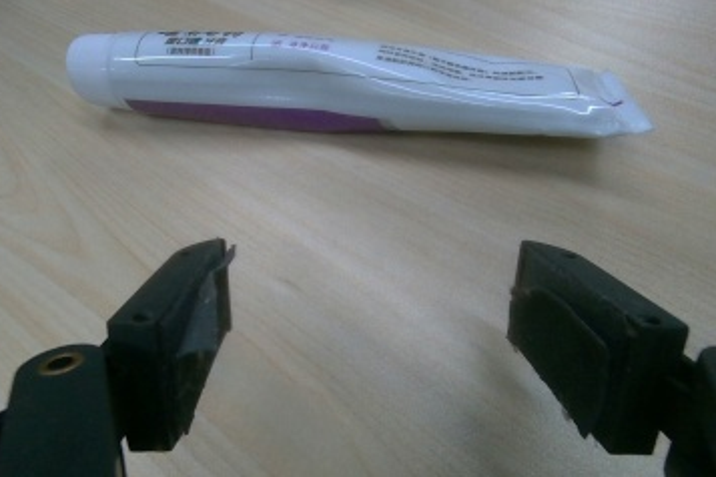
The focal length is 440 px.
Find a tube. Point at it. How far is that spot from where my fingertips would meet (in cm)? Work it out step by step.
Where the fingertips would meet: pixel (364, 261), depth ~ 11.2 cm
Tube: pixel (347, 85), depth ~ 14.4 cm
Ahead = object depth - fingertip depth = 14.4 - 11.2 = 3.2 cm
Right of the fingertips ~ -0.3 cm
Down from the fingertips ~ -5.7 cm
Straight-line distance = sqrt(ahead**2 + right**2 + down**2) = sqrt(3.2**2 + (-0.3)**2 + (-5.7)**2) = 6.5 cm
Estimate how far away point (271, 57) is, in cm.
14.7
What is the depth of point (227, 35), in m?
0.155
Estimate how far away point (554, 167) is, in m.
0.146
